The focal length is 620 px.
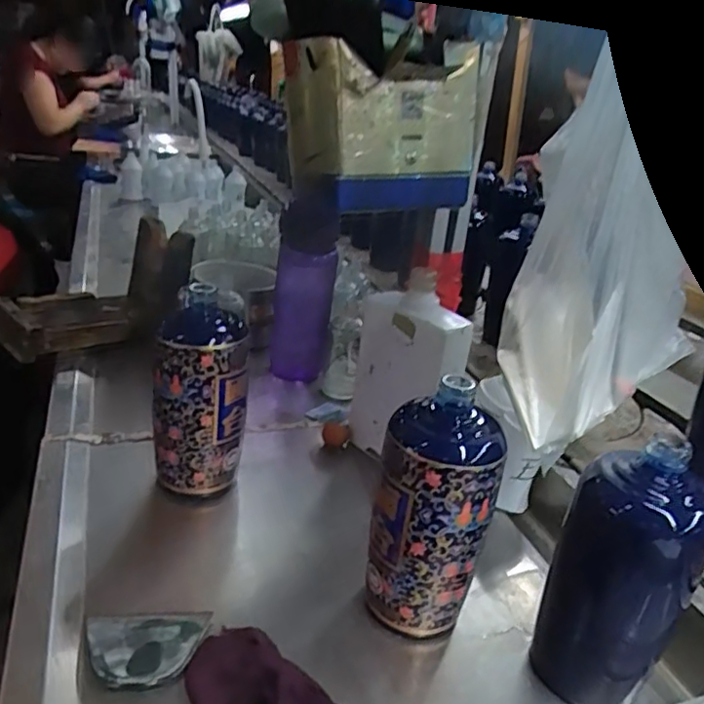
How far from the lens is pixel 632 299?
46.3cm

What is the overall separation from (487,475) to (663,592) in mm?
129

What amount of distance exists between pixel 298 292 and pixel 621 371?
428 millimetres

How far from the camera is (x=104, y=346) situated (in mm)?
799

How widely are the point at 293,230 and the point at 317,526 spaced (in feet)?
1.11

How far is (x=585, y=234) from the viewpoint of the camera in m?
0.41

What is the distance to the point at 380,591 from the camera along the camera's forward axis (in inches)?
17.73

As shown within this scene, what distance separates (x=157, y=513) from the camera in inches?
22.18

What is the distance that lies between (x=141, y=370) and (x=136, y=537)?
294mm

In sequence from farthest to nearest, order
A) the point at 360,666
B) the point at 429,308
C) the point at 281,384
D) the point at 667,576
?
the point at 281,384, the point at 429,308, the point at 360,666, the point at 667,576

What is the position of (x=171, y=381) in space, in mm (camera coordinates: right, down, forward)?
(-151, 25, 516)

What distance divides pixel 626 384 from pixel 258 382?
1.418 ft

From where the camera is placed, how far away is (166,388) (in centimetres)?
52.0

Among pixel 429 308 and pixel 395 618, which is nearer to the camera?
pixel 395 618

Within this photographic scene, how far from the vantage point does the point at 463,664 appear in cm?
45.0

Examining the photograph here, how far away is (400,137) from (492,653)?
425 millimetres

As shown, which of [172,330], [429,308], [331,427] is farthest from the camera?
[331,427]

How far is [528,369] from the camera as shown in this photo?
435mm

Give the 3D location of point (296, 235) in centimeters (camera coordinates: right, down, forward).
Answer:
(-6.5, -13.8, 73.5)

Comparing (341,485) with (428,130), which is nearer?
(428,130)

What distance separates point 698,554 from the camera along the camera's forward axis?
37.5cm

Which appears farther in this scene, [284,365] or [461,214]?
[284,365]

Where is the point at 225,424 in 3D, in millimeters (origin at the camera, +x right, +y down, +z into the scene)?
(-110, 63, 541)
